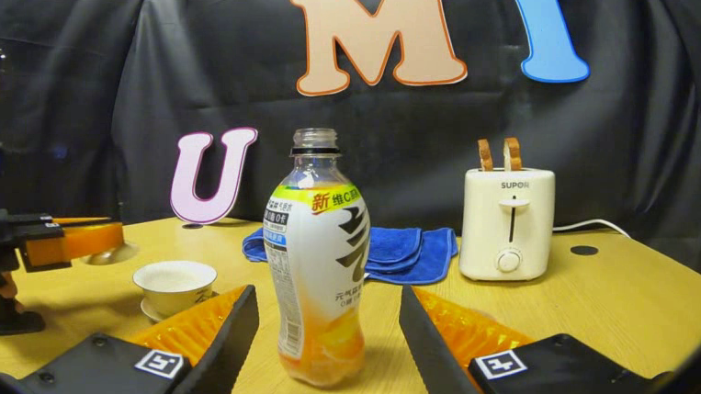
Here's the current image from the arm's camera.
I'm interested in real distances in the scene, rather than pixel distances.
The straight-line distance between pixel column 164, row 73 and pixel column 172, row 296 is 27.1 inches.
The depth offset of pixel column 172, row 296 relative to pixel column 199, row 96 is -15.8 inches.
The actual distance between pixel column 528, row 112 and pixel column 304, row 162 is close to 18.2 inches.
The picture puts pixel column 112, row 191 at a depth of 26.6 inches.
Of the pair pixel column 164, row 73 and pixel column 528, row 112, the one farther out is pixel column 164, row 73.
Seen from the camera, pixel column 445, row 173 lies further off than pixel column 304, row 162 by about 14.7 inches.
